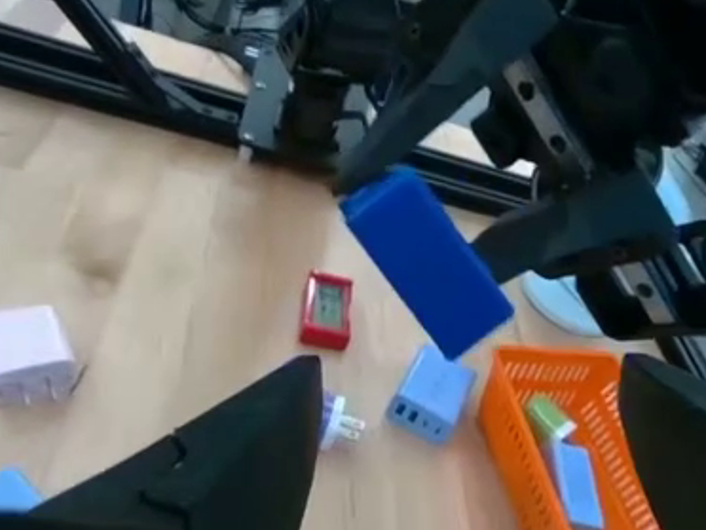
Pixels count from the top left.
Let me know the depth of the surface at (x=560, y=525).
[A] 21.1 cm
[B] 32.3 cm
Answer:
[B]
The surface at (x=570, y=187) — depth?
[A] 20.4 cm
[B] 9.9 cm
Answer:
[A]
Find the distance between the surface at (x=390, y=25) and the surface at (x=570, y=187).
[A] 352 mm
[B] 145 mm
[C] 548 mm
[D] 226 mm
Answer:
[A]
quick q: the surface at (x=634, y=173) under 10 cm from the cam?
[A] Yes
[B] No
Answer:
[B]
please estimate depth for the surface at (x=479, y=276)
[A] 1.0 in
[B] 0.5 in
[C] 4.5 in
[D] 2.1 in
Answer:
[C]
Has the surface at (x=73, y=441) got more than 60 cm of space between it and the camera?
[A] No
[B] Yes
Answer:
[A]
